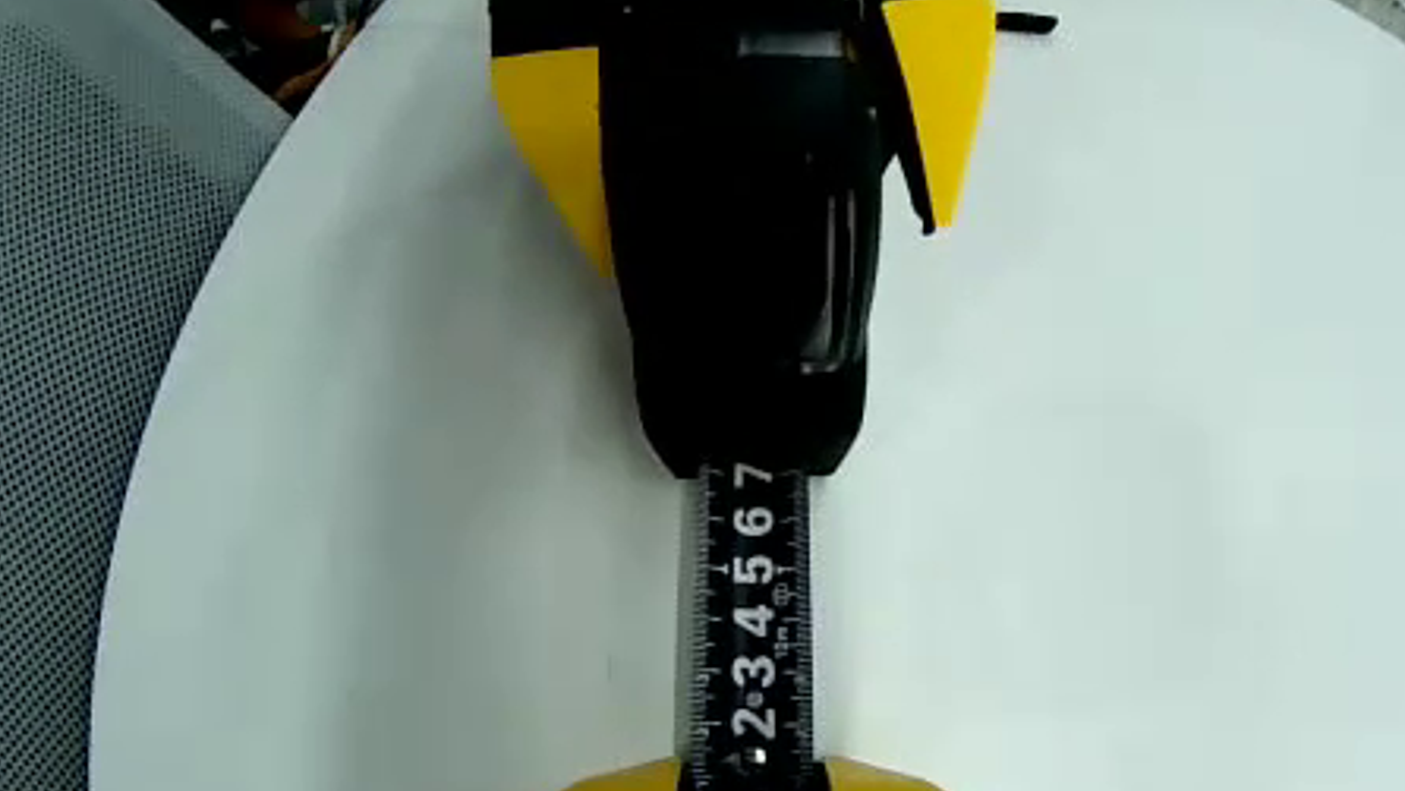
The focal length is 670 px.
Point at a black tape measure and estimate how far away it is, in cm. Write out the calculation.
Location: (754, 521)
Edge pixels: (694, 650), (811, 650)
Size in the image = 811 - 694 = 117 px
Physical size ≈ 2.2 cm
Depth = focal length × physical size / size in the image = 670 × 2.2 / 117 = 12.6 cm
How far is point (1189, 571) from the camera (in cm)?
13.6
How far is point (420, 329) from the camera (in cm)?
16.6
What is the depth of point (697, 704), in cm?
11.8
